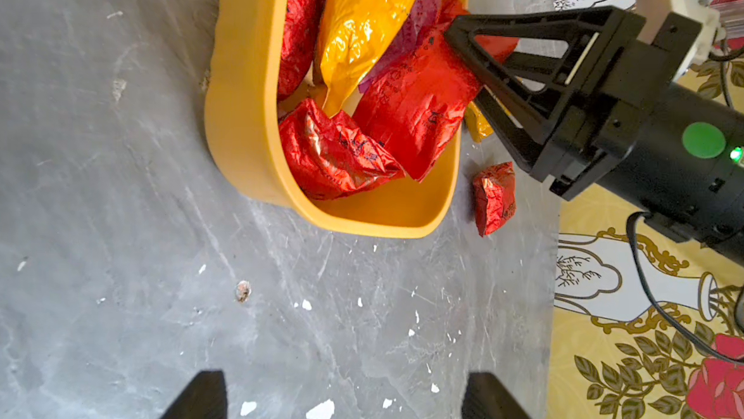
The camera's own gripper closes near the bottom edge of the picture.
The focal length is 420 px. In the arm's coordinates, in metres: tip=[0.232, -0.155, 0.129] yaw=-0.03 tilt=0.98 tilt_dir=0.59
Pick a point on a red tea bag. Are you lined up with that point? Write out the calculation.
Red tea bag: pixel (494, 196)
Where the gripper would land if it went straight down: (105, 295)
Gap right in the picture ≈ 0.358 m
Gap up in the picture ≈ 0.023 m
Picture right, in the arm's axes = (cos(yaw), sin(yaw)) = (cos(-0.03), sin(-0.03)) = (1.000, -0.030)
Picture up, in the arm's axes = (-sin(yaw), cos(yaw)) = (0.030, 1.000)
Move = gap right * picture right + gap up * picture up = 0.358 * (1.000, -0.030) + 0.023 * (0.030, 1.000) = (0.359, 0.012) m
New position = tip + move = (0.232, -0.155) + (0.359, 0.012) = (0.591, -0.143) m
Length of the move = sqrt(0.359^2 + 0.012^2) = 0.359 m
Lined up (within 0.02 m)? 0.359 >= 0.02, so no
